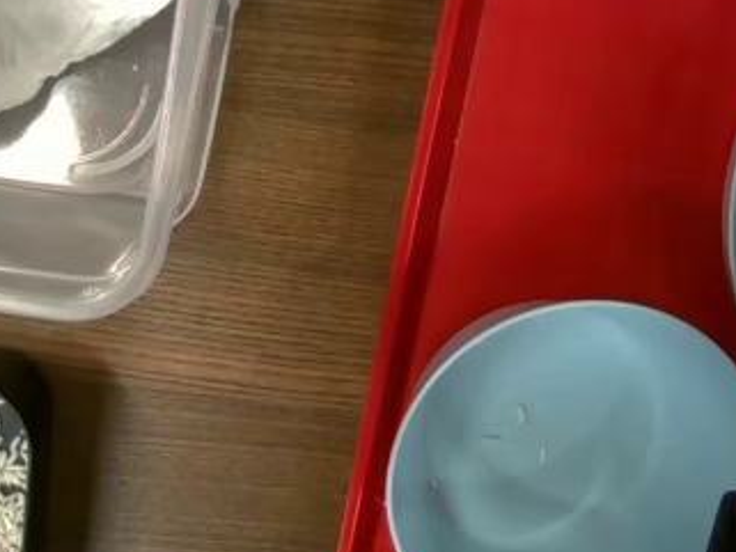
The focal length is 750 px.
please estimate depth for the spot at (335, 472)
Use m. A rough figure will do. 0.28 m or so.
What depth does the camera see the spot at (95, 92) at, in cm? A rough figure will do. 24 cm from the camera.
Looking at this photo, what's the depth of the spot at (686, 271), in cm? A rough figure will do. The camera is 27 cm from the spot at (686, 271).
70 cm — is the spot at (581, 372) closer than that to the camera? Yes.
